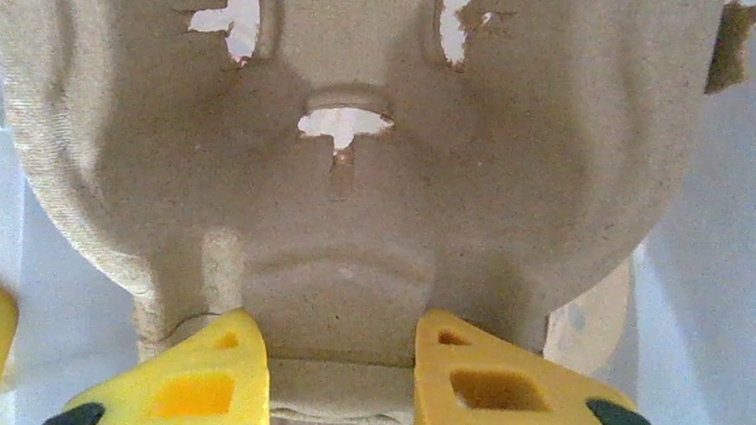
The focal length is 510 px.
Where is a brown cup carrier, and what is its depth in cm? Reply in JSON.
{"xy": [502, 168], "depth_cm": 10.3}
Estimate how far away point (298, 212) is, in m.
0.10
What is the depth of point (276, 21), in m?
0.12
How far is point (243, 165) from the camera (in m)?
0.11
